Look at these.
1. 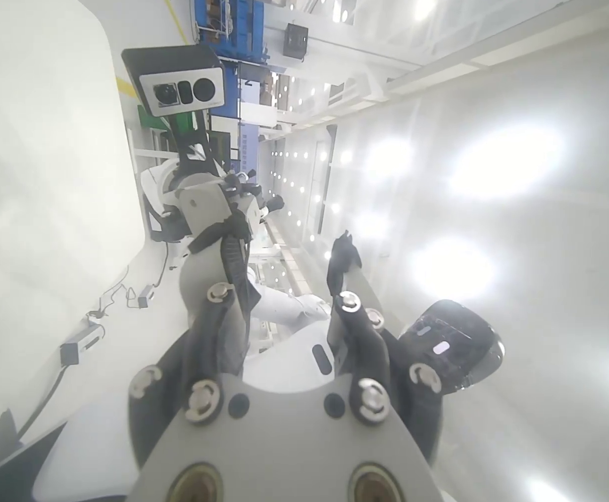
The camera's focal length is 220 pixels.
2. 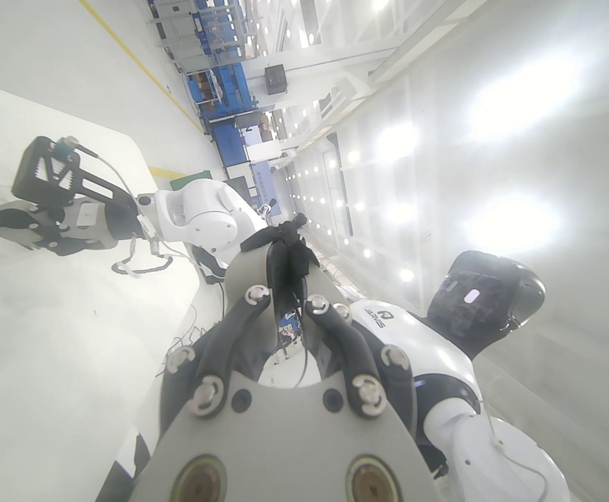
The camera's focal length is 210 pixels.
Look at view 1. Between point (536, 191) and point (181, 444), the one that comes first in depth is point (181, 444).
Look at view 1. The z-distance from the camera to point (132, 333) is 203.4 cm.
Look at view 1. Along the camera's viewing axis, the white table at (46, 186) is 35.3 cm out.
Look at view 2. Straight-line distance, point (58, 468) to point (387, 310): 59.3 cm.
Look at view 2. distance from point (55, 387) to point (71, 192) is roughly 28.9 cm
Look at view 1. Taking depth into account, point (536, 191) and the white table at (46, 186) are 497.5 cm apart.
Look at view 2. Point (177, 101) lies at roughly 377.0 cm from the camera.
